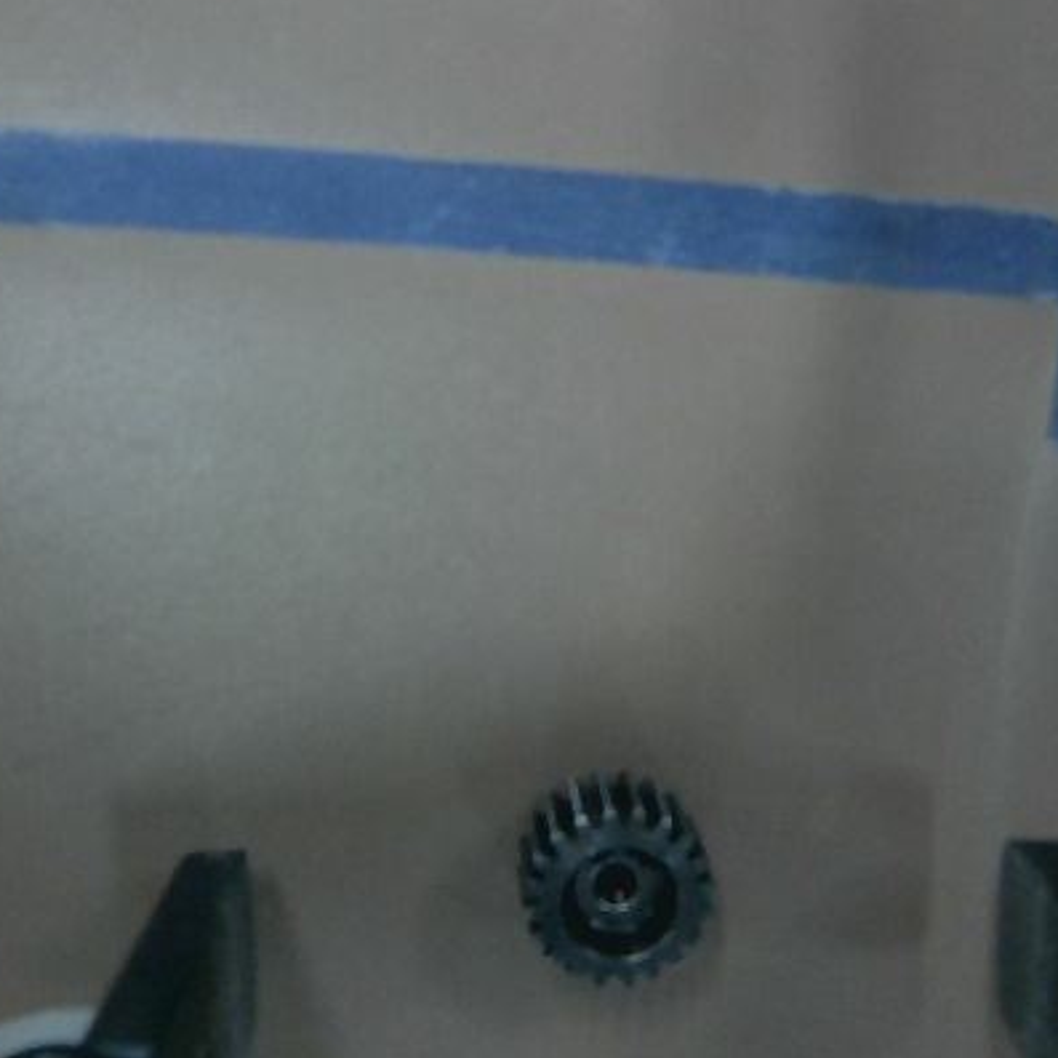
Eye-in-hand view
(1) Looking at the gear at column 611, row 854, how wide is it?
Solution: The gear at column 611, row 854: about 22 mm.
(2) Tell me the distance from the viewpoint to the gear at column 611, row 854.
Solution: It's roughly 142 mm from the lens.
